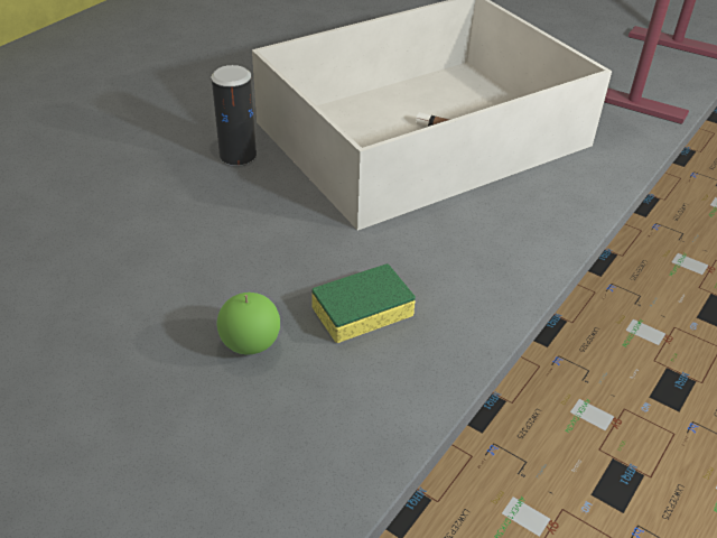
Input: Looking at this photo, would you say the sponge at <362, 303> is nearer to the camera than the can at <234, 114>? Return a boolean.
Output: true
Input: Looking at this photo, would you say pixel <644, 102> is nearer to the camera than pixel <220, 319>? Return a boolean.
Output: false
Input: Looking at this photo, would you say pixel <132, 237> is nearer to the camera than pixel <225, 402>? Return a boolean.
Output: false
